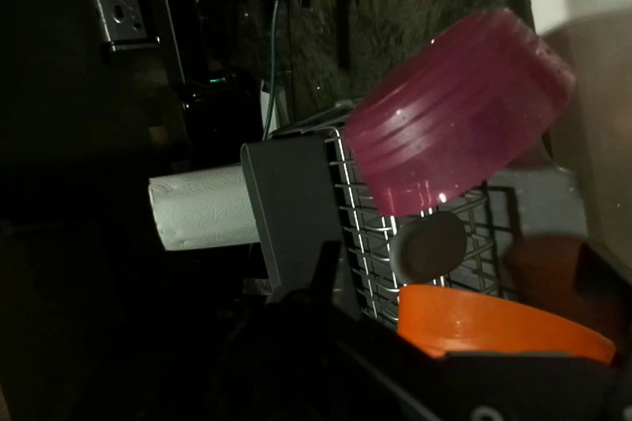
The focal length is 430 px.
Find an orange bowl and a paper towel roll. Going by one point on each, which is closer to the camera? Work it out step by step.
Orange bowl: pixel (452, 319), depth ≈ 21.6 cm
Paper towel roll: pixel (199, 199), depth ≈ 70.9 cm
Depths: 21.6 < 70.9
Answer: orange bowl
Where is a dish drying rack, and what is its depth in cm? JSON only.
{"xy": [371, 228], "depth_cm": 53.9}
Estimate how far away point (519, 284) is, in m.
0.330
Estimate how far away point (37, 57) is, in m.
1.373
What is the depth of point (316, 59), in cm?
70.2
